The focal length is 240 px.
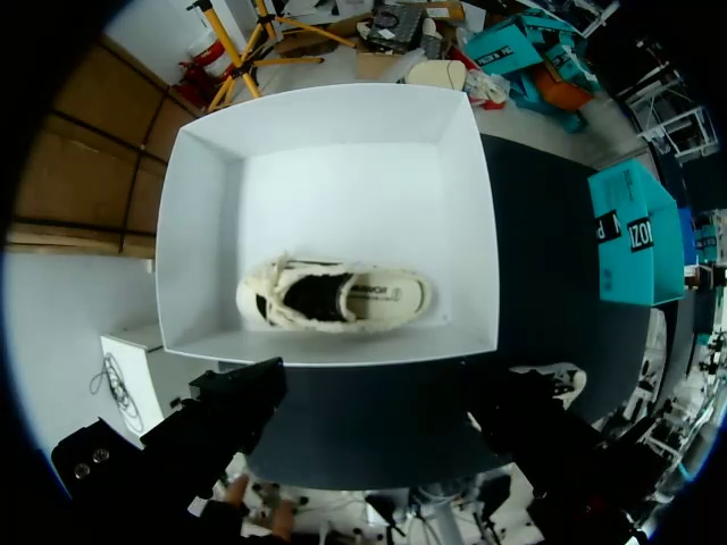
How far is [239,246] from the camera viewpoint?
33.8 cm

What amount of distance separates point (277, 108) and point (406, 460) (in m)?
0.589

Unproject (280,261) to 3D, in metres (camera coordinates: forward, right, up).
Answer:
(0.274, -0.108, 0.021)

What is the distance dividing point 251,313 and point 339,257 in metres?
0.146

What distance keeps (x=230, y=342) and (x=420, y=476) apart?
427 mm

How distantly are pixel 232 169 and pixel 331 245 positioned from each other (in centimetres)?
23.2

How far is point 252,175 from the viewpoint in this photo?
336 mm

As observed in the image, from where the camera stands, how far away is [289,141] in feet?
1.021

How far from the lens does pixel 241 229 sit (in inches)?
13.28

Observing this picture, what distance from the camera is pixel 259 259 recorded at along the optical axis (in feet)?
1.111

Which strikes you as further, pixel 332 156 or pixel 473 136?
pixel 332 156

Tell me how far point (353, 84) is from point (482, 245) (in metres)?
0.227

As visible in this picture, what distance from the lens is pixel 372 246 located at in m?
0.341

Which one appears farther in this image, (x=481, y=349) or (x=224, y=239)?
(x=224, y=239)

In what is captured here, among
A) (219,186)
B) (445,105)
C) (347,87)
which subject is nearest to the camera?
(347,87)

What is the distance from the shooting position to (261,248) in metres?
0.339

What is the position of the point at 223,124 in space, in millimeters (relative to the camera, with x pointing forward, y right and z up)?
(228, -198, 208)

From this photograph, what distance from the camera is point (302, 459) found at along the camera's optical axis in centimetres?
34.6

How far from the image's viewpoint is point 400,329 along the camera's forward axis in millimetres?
332

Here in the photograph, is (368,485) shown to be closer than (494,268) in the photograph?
No

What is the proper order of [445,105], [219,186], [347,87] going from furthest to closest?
[219,186], [445,105], [347,87]

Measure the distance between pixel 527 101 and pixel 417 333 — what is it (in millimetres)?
1737

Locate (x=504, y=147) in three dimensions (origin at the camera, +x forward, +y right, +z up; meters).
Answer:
(0.346, 0.250, 0.245)
